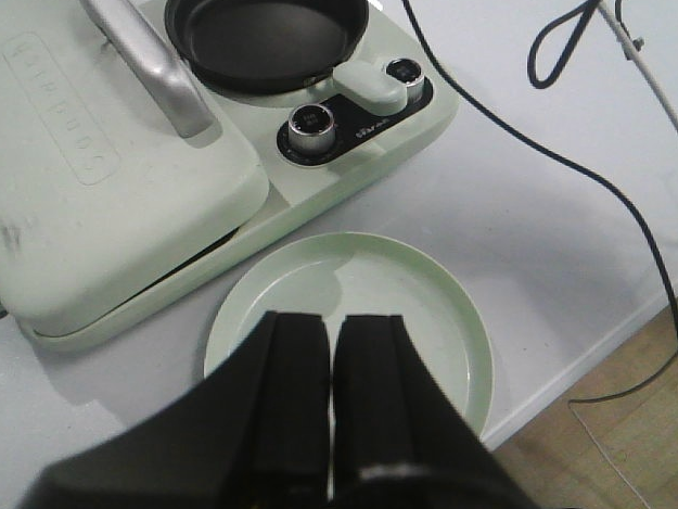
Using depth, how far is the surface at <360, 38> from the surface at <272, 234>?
17.9 centimeters
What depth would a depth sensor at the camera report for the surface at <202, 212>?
30.8 centimeters
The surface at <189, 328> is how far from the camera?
37.8 centimeters
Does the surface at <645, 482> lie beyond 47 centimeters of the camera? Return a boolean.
True
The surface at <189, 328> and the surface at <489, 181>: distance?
26.5 centimeters
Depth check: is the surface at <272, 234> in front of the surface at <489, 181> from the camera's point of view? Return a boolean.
True
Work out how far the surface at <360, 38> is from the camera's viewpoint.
42.1 centimeters
